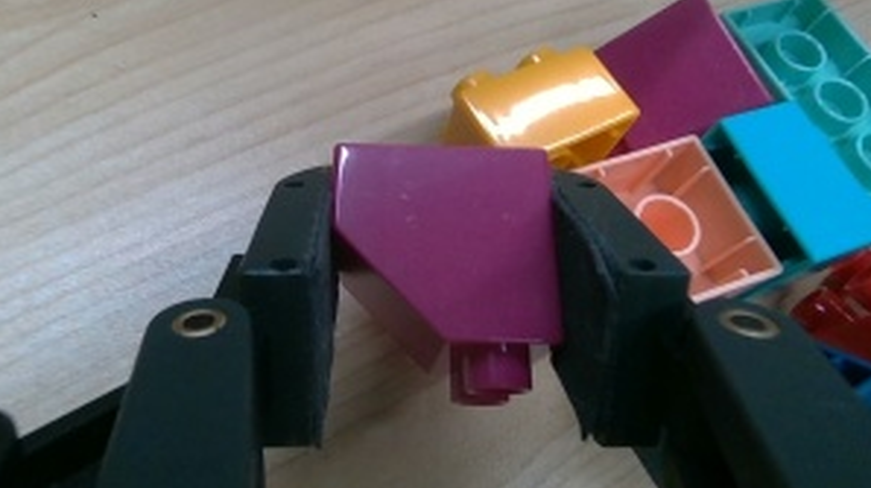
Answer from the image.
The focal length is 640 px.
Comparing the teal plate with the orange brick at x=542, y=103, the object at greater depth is the teal plate.
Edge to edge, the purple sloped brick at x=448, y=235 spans 3.1 cm.
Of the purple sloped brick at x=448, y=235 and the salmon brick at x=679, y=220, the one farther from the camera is the salmon brick.
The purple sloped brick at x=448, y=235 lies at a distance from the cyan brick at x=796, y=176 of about 7.6 cm.
